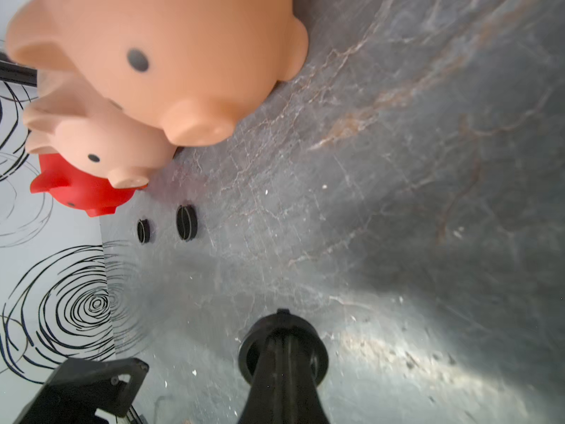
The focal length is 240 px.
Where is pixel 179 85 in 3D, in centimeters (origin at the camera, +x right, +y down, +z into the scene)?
(-4.0, -4.6, 9.2)

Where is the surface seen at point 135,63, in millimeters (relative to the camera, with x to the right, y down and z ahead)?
(-53, -50, 84)

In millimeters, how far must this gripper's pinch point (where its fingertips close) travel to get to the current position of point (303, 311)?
55

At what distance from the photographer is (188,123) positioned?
4.13 inches

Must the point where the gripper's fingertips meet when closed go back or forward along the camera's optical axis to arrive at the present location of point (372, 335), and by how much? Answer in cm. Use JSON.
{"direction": "forward", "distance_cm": 2.2}

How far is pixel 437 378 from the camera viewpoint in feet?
0.326

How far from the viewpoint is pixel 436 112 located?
9.2cm

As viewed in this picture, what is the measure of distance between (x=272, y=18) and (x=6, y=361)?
82.7 centimetres

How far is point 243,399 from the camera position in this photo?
0.669 ft

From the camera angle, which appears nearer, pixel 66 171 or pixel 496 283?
pixel 496 283

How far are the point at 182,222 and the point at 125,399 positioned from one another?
145 millimetres

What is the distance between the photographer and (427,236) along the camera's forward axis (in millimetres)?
97

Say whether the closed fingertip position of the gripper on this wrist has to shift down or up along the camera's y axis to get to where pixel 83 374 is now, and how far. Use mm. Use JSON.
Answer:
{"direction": "down", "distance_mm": 64}

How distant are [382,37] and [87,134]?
7.58 inches

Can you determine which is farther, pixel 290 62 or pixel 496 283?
pixel 290 62

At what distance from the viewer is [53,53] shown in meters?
0.096

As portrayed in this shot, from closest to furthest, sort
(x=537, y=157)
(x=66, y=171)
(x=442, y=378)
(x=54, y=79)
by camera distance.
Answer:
(x=537, y=157)
(x=442, y=378)
(x=54, y=79)
(x=66, y=171)

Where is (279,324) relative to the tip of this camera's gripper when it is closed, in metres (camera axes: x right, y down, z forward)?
(-0.001, -0.011, -0.005)

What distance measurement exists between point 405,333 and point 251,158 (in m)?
0.132

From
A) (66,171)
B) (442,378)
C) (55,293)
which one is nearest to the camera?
(442,378)

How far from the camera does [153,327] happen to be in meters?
0.361

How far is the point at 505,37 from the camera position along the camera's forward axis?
0.077 m

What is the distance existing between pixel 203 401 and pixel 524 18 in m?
0.349

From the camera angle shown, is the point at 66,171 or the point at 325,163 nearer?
the point at 325,163

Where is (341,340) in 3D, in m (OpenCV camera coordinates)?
(0.032, 0.066, 0.131)

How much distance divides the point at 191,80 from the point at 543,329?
0.145m

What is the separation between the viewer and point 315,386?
0.067 meters
